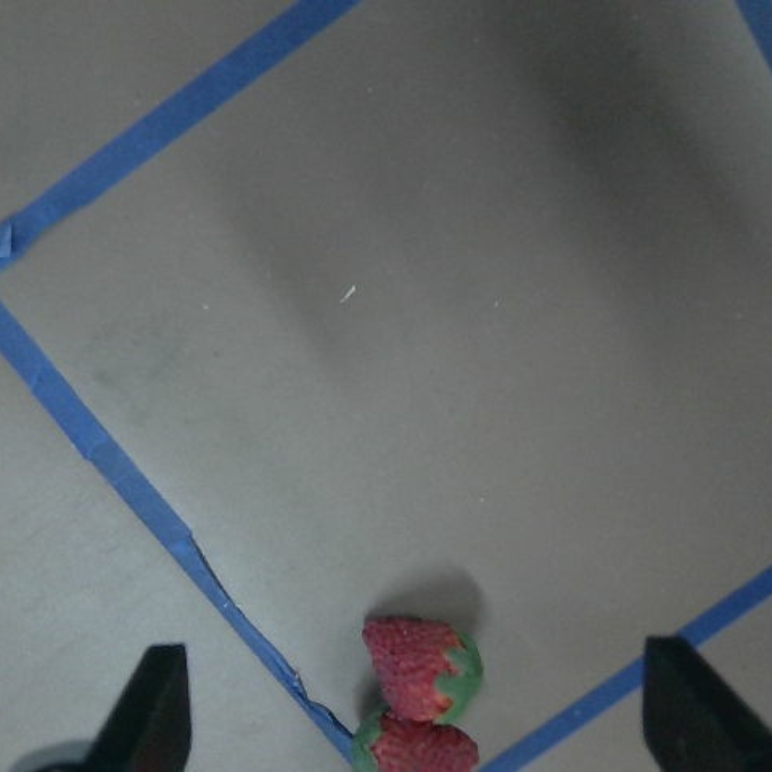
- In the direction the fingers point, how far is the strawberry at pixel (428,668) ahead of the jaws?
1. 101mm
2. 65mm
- 2
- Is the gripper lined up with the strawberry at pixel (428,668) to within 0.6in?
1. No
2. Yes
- 1
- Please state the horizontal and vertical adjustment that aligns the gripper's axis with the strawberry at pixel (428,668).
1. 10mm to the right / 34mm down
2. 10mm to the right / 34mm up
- 1
